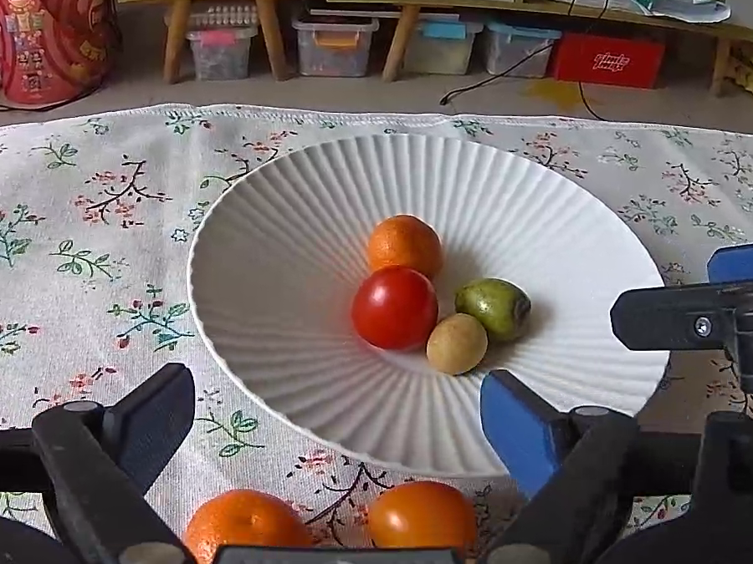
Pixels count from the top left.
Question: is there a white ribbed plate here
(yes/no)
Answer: yes

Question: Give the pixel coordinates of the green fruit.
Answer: (492, 309)

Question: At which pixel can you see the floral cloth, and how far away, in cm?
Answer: (21, 266), 29.0 centimetres

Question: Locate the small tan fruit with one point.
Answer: (458, 342)

